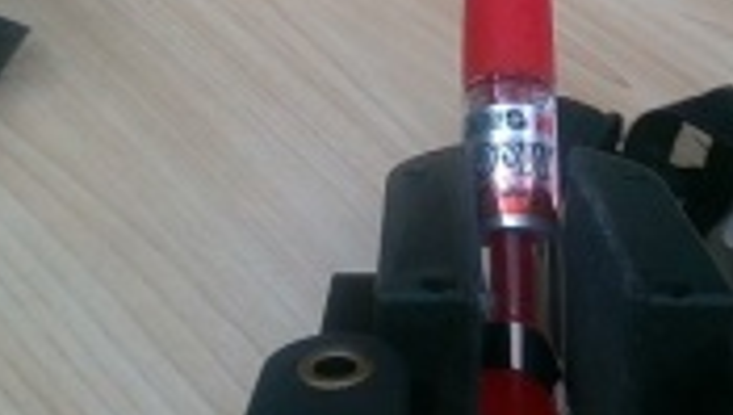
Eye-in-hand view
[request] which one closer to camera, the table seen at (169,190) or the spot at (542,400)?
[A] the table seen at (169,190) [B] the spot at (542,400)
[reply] B
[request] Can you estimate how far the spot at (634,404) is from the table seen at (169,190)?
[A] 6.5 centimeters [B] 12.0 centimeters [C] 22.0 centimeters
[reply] C
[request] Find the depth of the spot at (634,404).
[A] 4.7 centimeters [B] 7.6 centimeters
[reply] B
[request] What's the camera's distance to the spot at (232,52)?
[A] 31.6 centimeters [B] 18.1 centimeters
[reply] A
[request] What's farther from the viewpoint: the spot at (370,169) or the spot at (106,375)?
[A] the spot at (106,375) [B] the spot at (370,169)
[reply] B
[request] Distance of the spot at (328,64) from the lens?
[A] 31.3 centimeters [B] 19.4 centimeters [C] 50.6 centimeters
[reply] A
